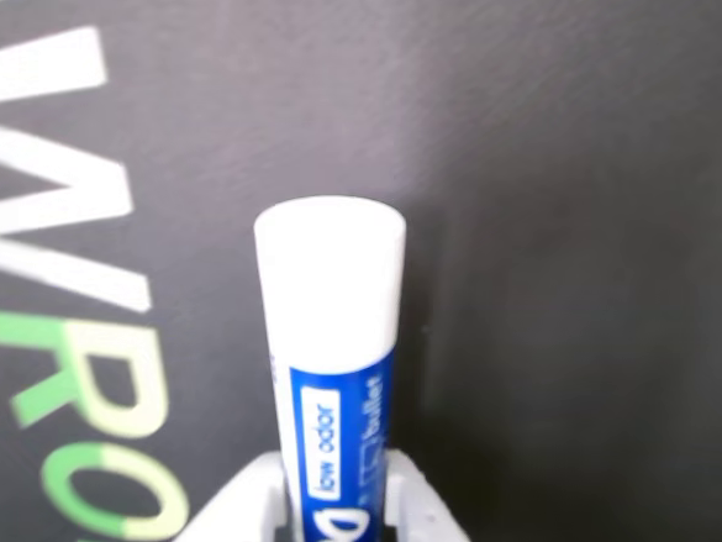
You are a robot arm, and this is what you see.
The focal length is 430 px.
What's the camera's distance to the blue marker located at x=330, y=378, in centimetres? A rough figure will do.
6 cm.
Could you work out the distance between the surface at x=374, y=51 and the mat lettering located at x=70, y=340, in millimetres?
80 mm.
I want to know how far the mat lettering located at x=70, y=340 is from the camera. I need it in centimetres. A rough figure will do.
9 cm.
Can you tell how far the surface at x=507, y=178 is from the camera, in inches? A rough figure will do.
3 in.
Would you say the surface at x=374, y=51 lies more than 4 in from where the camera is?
No.
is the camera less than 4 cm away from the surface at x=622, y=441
No.
